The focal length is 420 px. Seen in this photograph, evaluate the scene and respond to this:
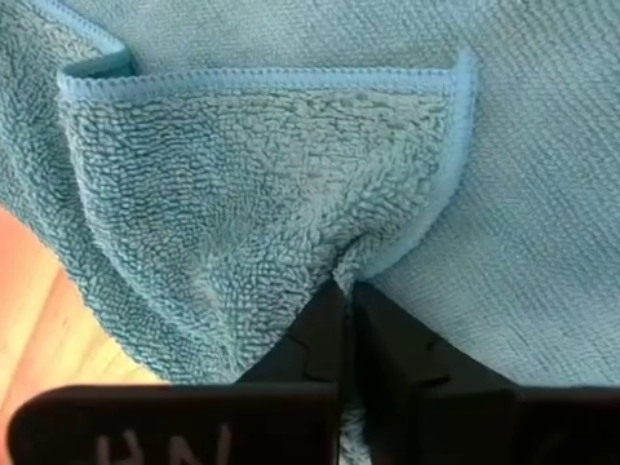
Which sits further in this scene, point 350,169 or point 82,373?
point 82,373

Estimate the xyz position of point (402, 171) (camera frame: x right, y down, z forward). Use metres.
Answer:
(0.022, -0.015, 0.101)

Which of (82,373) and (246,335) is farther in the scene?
(82,373)

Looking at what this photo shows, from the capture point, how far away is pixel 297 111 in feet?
0.349

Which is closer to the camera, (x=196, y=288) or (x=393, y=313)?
(x=393, y=313)

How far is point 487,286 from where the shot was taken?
10.3 cm

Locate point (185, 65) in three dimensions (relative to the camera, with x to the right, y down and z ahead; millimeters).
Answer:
(-35, -47, 118)

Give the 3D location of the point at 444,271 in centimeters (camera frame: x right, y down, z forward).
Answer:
(3.4, 1.0, 10.6)

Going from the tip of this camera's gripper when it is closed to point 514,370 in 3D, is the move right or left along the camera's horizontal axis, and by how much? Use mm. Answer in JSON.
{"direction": "right", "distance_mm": 42}

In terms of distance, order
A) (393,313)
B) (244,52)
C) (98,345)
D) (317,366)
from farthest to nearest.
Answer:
(98,345)
(244,52)
(393,313)
(317,366)

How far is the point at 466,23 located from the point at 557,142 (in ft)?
0.110

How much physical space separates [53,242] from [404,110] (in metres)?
0.116

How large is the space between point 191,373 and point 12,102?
0.334 feet

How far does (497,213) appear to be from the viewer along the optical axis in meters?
0.099

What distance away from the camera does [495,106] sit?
0.096 metres

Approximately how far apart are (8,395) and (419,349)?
0.760ft

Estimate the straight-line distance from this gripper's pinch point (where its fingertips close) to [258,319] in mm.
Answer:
23

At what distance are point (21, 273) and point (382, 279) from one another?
0.165 metres

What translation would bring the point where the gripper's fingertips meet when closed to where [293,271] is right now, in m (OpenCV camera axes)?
(-0.013, -0.010, -0.001)

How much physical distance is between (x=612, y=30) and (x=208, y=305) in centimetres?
11.7

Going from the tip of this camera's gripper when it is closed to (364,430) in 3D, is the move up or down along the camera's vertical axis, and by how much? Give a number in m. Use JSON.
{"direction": "down", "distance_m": 0.021}

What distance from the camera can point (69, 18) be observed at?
0.124 metres

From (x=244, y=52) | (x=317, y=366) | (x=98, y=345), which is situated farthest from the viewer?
(x=98, y=345)

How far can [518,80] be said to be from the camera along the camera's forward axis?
93mm

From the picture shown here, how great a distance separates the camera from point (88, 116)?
0.111 m

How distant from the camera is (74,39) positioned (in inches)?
4.91

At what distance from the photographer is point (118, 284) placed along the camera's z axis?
131mm
